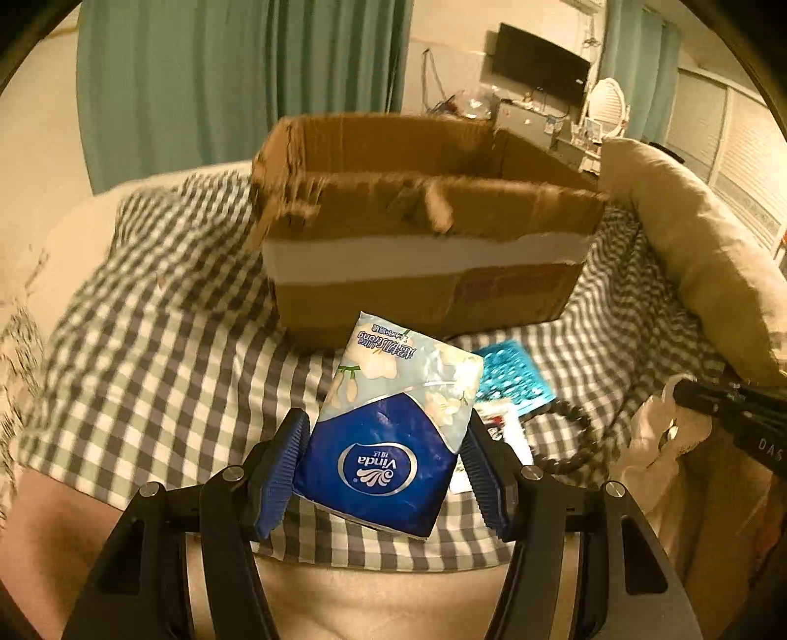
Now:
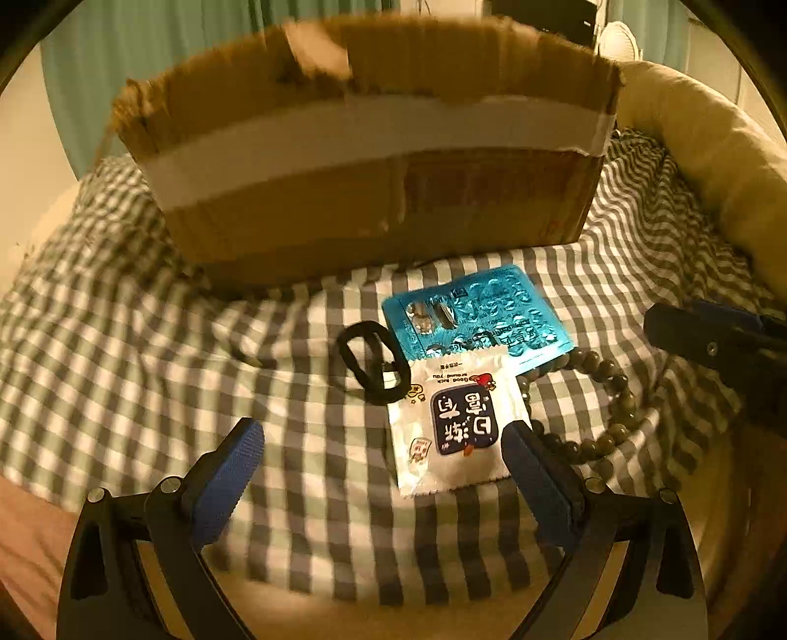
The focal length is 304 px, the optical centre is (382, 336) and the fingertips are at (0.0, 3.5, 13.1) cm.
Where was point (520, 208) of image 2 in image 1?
[522, 299]
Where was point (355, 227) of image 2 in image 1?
[419, 314]
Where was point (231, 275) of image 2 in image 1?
[312, 337]
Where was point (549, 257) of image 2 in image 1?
[538, 332]
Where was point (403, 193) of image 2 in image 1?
[452, 293]
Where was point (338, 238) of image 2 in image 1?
[403, 319]
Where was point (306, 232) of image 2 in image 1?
[382, 313]
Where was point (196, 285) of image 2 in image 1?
[279, 339]
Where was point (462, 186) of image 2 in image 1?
[490, 288]
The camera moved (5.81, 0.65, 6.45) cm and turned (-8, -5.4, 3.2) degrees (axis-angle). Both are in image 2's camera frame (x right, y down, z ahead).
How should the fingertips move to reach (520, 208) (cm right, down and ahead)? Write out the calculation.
Match in image 1: (522, 299)
Lens distortion: noticeable, but triangulation still works here
Corrected for the turn = (522, 299) rotated by (8, 5.4, -3.2) degrees = (560, 242)
Parallax in x = 560 - 520 = 40 px
Pixels from centre = 560 - 382 = 178 px
Depth = (focal length · move right - pixels from centre · move ahead) / parallax = (304 · 5.81 - 178 · 6.45) / 40 = (1766.24 - 1148.1) / 40 = 618.14 / 40 = 15.5 cm
Right of the camera ≈ 8.2 cm
Down from the camera ≈ -7.6 cm
Offset = (right, down, depth) - fingertips = (8.2, -7.6, 15.5) - (0.0, 3.5, 13.1) = (8.2, -11.1, 2.4) cm
Between the fingers? no
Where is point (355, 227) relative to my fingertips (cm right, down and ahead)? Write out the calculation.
Match in image 1: (419, 314)
Lens distortion: small
Corrected for the turn = (419, 314) rotated by (8, 5.4, -3.2) degrees = (447, 267)
Parallax in x = 447 - 355 = 92 px
Pixels from centre = 447 - 382 = 65 px
Depth = (focal length · move right - pixels from centre · move ahead) / parallax = (304 · 5.81 - 65 · 6.45) / 92 = (1766.24 - 419.25) / 92 = 1346.99 / 92 = 14.6 cm
Right of the camera ≈ -1.3 cm
Down from the camera ≈ -5.6 cm
Offset = (right, down, depth) - fingertips = (-1.3, -5.6, 14.6) - (0.0, 3.5, 13.1) = (-1.3, -9.1, 1.5) cm
Between the fingers? no
